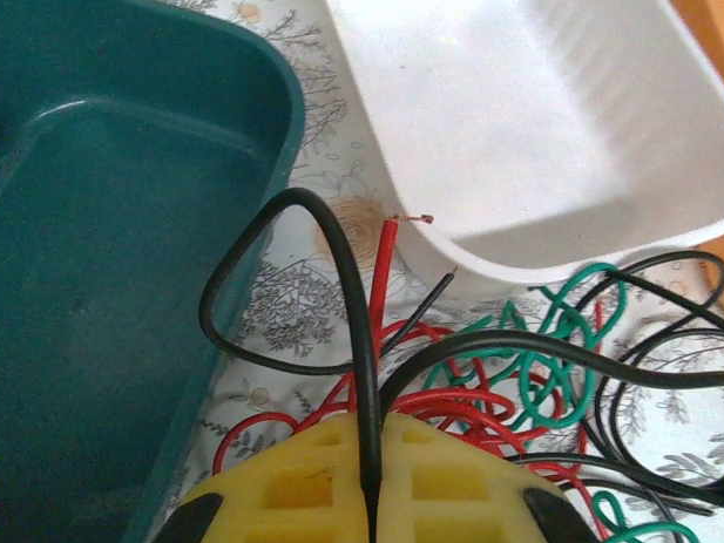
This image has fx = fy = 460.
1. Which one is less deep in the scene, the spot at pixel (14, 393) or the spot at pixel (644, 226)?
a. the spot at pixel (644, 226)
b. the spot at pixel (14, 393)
b
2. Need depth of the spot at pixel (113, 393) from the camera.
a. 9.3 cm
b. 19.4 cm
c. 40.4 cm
b
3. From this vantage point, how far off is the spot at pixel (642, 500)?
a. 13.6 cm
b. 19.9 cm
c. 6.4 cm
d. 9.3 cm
b
